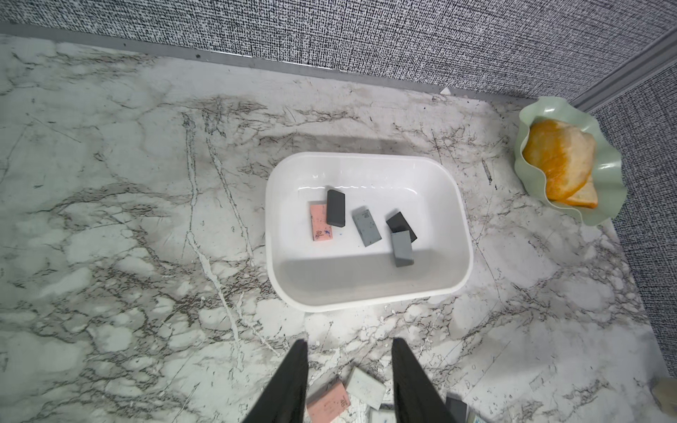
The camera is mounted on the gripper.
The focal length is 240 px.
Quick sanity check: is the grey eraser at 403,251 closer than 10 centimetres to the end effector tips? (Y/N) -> N
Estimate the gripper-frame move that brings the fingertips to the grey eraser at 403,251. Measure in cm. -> right 8 centimetres, down 9 centimetres, forward 20 centimetres
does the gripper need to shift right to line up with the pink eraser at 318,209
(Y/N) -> N
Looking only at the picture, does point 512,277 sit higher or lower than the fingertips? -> higher
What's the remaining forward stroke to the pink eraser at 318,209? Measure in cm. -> 21 centimetres
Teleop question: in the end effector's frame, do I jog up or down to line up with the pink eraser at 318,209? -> down
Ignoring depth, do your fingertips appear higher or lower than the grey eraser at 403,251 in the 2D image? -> lower
